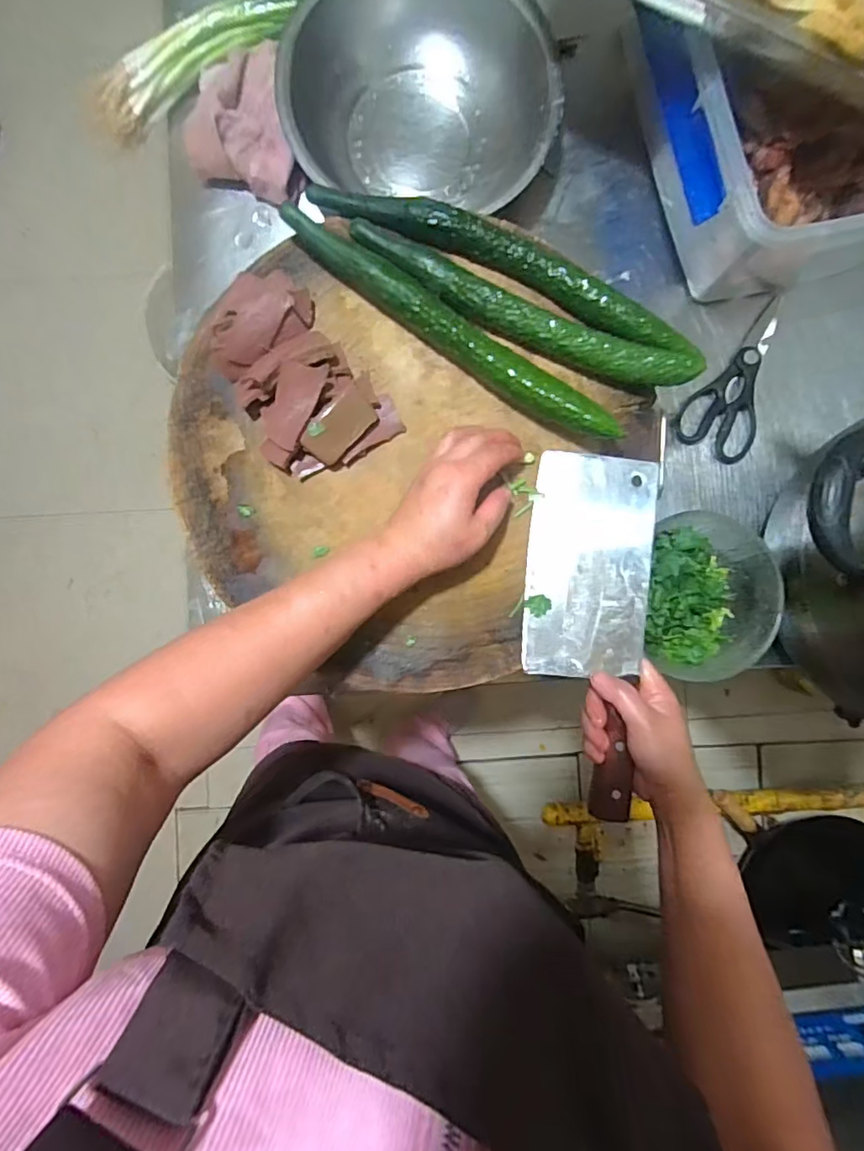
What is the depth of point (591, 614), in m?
0.45
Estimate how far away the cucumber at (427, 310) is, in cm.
44.4
